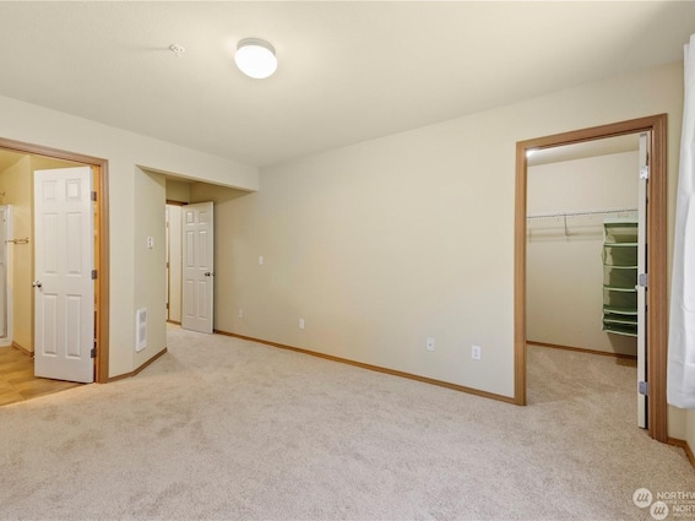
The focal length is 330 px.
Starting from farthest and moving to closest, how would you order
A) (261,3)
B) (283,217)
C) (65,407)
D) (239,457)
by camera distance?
(283,217), (65,407), (239,457), (261,3)

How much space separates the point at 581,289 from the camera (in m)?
4.52

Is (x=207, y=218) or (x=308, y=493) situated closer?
(x=308, y=493)

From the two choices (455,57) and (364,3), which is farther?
(455,57)

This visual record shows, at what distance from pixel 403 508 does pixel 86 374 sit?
3.16 metres

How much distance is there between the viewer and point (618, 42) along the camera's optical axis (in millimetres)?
1994

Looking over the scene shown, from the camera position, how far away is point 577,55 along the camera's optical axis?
6.96 ft

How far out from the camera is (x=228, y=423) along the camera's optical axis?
2.40m

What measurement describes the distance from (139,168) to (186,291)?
258 centimetres

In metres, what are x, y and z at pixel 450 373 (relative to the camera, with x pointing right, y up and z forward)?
(0.95, -1.05, 3.15)

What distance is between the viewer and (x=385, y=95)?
8.45 ft

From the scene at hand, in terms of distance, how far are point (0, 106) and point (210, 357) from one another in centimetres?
296

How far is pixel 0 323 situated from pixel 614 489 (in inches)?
262

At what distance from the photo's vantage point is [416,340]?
3351 millimetres

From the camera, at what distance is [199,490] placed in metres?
1.72

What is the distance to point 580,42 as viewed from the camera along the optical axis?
1.98 m

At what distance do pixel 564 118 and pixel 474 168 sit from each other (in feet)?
2.34

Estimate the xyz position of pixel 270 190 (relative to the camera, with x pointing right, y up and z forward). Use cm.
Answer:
(-108, 97, 458)

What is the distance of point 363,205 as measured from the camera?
146 inches

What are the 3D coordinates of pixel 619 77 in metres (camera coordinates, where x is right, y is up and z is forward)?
(1.89, 1.28, 2.40)

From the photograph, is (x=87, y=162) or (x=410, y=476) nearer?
(x=410, y=476)

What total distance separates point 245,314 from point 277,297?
0.71m

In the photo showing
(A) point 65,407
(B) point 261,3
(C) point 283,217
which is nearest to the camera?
(B) point 261,3
